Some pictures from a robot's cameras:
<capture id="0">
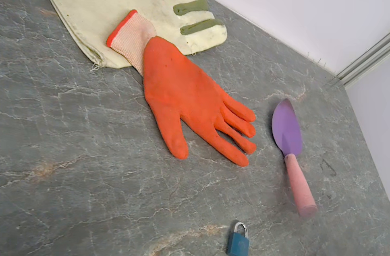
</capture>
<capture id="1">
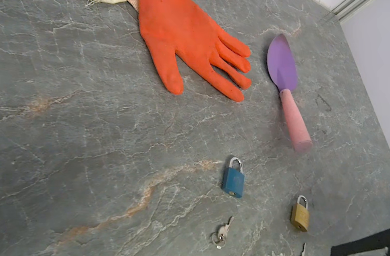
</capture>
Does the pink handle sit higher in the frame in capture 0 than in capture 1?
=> no
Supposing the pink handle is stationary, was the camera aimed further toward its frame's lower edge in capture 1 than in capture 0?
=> yes
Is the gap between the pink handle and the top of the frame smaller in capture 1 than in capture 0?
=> yes
